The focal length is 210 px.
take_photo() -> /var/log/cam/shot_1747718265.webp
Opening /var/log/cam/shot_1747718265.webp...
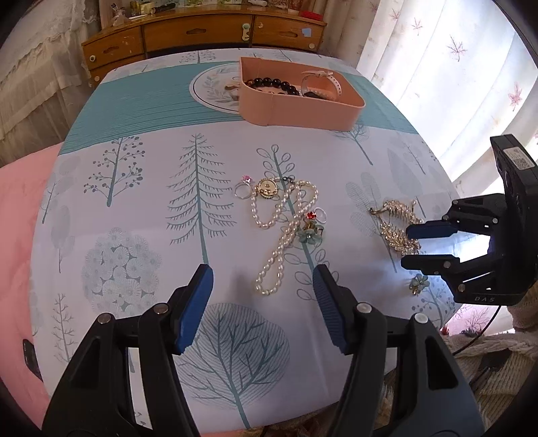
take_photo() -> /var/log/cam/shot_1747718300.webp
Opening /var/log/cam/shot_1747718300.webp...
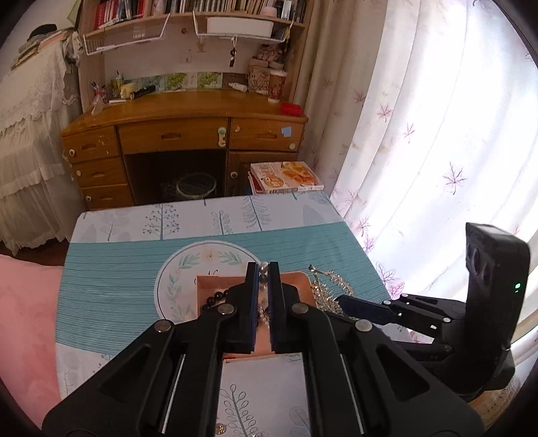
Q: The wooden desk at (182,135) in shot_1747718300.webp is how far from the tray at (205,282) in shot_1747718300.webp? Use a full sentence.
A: Taking depth into account, the tray at (205,282) in shot_1747718300.webp and the wooden desk at (182,135) in shot_1747718300.webp are 27.1 inches apart.
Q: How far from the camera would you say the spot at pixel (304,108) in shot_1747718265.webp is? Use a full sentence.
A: The distance from the camera to the spot at pixel (304,108) in shot_1747718265.webp is 9.0 inches.
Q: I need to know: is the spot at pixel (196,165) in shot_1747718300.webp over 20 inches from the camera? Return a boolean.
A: True
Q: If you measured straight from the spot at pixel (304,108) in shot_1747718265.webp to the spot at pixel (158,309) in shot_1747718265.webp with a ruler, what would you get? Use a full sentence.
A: The 3D distance between the spot at pixel (304,108) in shot_1747718265.webp and the spot at pixel (158,309) in shot_1747718265.webp comes to 9.8 inches.
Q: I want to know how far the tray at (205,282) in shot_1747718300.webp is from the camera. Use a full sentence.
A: The camera sees the tray at (205,282) in shot_1747718300.webp at a depth of 11.8 inches.
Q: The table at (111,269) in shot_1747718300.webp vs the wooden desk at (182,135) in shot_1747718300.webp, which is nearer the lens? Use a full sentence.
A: In the comparison between the table at (111,269) in shot_1747718300.webp and the wooden desk at (182,135) in shot_1747718300.webp, the closer to the camera is the table.
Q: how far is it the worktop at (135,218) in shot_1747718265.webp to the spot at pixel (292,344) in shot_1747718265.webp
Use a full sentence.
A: The straight-line distance between the worktop at (135,218) in shot_1747718265.webp and the spot at pixel (292,344) in shot_1747718265.webp is 6.9 inches.
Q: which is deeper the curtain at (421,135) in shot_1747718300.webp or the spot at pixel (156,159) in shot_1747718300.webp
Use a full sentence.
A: From the camera's viewpoint, the farther of the curtain at (421,135) in shot_1747718300.webp and the spot at pixel (156,159) in shot_1747718300.webp is the spot at pixel (156,159) in shot_1747718300.webp.
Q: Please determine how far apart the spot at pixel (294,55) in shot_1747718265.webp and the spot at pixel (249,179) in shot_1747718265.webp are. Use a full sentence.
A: The spot at pixel (249,179) in shot_1747718265.webp lies at a distance from the spot at pixel (294,55) in shot_1747718265.webp of about 17.1 inches.
